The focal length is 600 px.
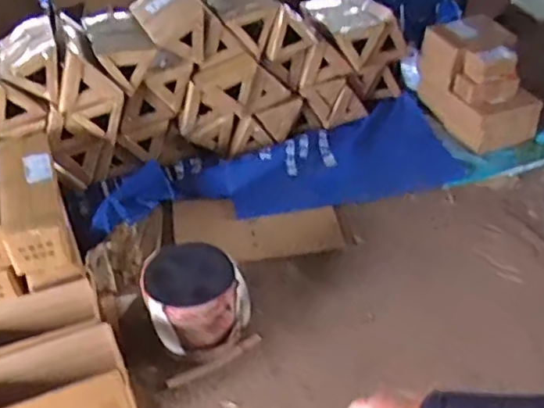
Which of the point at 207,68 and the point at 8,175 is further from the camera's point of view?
the point at 207,68

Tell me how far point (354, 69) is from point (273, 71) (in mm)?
395

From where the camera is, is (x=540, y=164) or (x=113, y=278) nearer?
(x=113, y=278)

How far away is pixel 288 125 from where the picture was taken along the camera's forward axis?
7.920 ft

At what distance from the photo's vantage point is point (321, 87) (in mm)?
2431

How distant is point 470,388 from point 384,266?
543mm

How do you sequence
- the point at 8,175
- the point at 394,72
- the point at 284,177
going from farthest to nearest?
the point at 394,72
the point at 284,177
the point at 8,175

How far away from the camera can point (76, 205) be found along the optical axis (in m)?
2.083

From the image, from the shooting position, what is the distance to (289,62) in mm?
2281

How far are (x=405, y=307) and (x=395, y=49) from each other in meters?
1.081

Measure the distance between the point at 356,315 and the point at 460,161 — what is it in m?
0.738

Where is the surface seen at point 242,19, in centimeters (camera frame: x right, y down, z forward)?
(-10.7, -67.0, 216.6)

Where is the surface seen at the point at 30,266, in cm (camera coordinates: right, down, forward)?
(-67.5, 17.6, 163.3)

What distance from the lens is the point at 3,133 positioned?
6.410 feet

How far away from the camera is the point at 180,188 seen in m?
2.235

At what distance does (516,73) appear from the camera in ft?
8.609

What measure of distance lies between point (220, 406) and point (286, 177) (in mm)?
1035

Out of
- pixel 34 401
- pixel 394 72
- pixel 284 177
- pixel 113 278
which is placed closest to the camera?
pixel 34 401

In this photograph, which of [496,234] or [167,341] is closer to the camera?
[167,341]

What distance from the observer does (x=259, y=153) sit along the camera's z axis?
2324 mm

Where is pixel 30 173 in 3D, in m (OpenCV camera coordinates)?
(-0.712, -0.091, 1.723)

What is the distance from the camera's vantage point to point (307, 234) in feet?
6.663

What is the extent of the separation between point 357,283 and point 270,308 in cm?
31.0
